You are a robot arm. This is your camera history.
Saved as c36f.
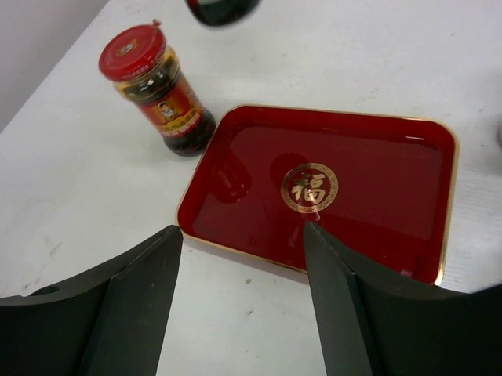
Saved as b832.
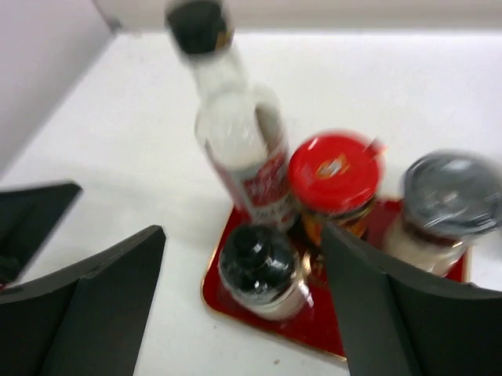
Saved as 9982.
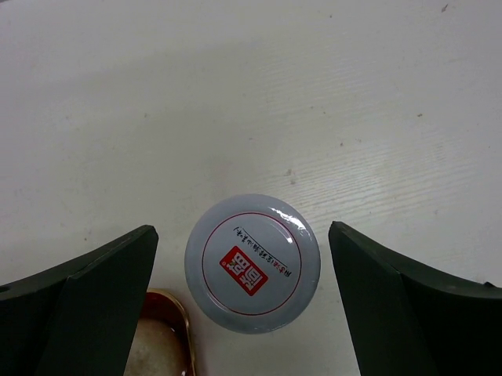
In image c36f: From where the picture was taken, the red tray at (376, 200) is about 278mm away.
